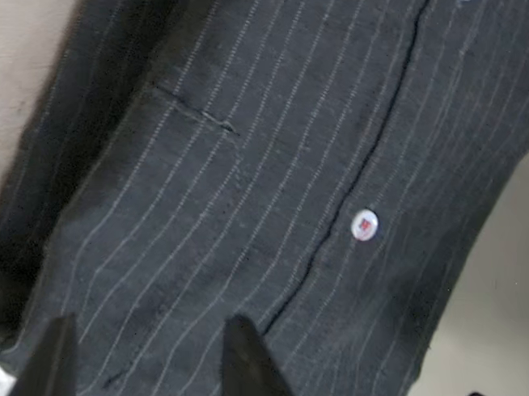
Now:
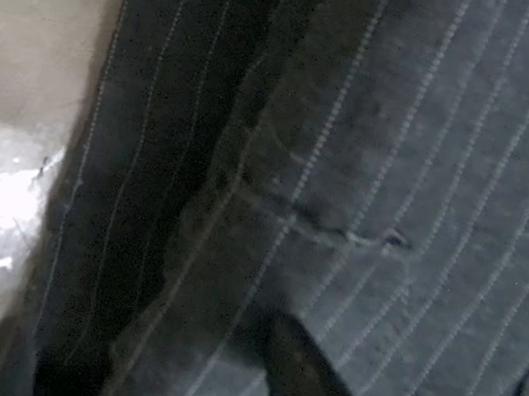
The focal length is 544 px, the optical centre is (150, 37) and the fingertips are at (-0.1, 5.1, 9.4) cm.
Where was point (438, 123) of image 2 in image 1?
[249, 61]
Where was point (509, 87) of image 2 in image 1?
[288, 56]
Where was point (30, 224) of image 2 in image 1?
[7, 149]
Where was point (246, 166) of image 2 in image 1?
[151, 77]
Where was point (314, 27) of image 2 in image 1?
[189, 8]
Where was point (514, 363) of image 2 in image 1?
[305, 239]
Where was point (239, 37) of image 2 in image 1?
[149, 35]
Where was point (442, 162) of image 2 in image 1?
[254, 87]
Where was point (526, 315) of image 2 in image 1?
[309, 205]
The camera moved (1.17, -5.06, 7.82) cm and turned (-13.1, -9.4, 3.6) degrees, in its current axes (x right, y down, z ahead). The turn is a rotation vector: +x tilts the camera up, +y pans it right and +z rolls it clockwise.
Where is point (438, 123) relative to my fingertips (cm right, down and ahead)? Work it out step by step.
In image 1: (249, 61)
Lens distortion: small
Without the rotation = (249, 61) rotated by (13.1, 9.4, -3.6) degrees = (345, -76)
Parallax in y = -76 - 123 = -199 px
Pixels from centre = -76 - 37 = -113 px
Depth = (focal length * move down - pixels from centre * move ahead) / parallax = (544 * (-5.06) - (-113) * 7.82) / (-199) = (-2752.64 - (-883.66)) / (-199) = -1868.98 / (-199) = 9.4 cm
Right of the camera = (x - centre x) * depth / focal length = (438 - 150) * 9.4 / 544 = 5.0 cm
Down from the camera = (y - centre y) * depth / focal length = (123 - 37) * 9.4 / 544 = 1.5 cm
Offset = (right, down, depth) - fingertips = (5.0, 1.5, 9.4) - (-0.1, 5.1, 9.4) = (5.1, -3.6, 0.0) cm
Would the fingertips close on that exact spot? no
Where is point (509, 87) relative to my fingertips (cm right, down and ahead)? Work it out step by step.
In image 1: (288, 56)
Lens distortion: small
Without the rotation = (288, 56) rotated by (13.1, 9.4, -3.6) degrees = (389, -85)
Parallax in y = -85 - 87 = -172 px
Pixels from centre = -85 - 37 = -122 px
Depth = (focal length * move down - pixels from centre * move ahead) / parallax = (544 * (-5.06) - (-122) * 7.82) / (-172) = (-2752.64 - (-954.04)) / (-172) = -1798.6 / (-172) = 10.5 cm
Right of the camera = (x - centre x) * depth / focal length = (509 - 150) * 10.5 / 544 = 6.9 cm
Down from the camera = (y - centre y) * depth / focal length = (87 - 37) * 10.5 / 544 = 1.0 cm
Offset = (right, down, depth) - fingertips = (6.9, 1.0, 10.5) - (-0.1, 5.1, 9.4) = (7.0, -4.1, 1.1) cm
Would the fingertips close on that exact spot? no
